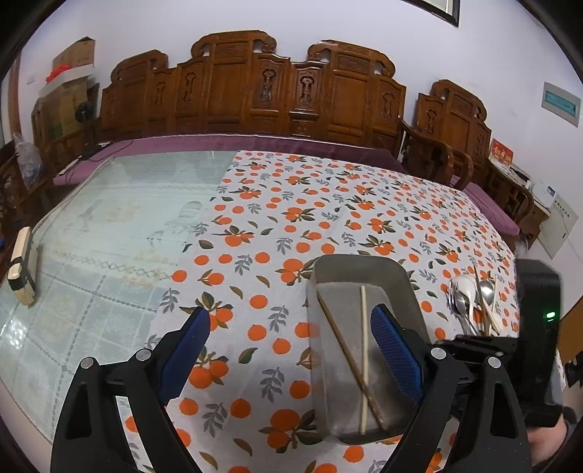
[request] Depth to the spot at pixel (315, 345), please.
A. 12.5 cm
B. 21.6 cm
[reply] B. 21.6 cm
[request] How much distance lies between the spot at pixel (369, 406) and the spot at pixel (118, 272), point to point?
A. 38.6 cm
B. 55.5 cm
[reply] A. 38.6 cm
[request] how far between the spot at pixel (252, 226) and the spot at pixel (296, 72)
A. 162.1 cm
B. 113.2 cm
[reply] B. 113.2 cm
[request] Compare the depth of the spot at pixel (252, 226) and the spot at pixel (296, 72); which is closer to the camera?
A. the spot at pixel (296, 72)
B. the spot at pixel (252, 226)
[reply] B. the spot at pixel (252, 226)
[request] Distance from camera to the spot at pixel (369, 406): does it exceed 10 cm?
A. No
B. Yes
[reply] B. Yes
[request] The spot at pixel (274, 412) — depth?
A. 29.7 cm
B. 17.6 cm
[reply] B. 17.6 cm
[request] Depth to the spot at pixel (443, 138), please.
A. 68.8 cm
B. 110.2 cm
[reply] B. 110.2 cm
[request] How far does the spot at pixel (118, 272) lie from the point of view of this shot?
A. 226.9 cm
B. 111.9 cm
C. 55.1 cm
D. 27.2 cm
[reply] D. 27.2 cm
